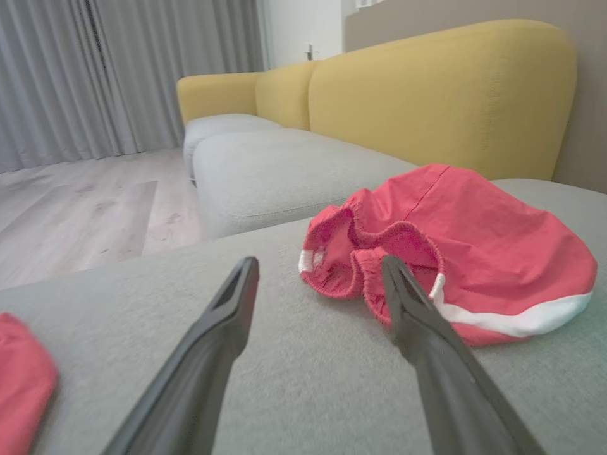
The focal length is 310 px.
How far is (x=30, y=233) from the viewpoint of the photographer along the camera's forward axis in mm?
1499

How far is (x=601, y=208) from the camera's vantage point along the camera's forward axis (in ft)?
1.388

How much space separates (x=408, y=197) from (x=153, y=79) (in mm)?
3577

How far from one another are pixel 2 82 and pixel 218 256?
373.4cm

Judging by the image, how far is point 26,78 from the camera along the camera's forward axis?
2.826m

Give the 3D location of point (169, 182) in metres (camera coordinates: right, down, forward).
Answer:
(-0.892, -0.297, 2.121)

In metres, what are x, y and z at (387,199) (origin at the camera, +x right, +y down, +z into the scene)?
(0.086, -0.028, 0.311)

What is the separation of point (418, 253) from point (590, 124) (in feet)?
2.648

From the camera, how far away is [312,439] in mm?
164

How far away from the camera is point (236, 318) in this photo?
0.254 feet

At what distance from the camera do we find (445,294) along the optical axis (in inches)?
9.71

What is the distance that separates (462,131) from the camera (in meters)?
0.735

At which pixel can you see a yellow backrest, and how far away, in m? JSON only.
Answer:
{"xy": [438, 95], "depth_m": 0.788}

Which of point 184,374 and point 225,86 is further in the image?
point 225,86

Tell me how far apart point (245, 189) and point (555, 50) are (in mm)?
759

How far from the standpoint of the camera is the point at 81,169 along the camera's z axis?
2763mm

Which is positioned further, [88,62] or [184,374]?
[88,62]

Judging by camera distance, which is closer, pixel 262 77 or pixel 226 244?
pixel 226 244
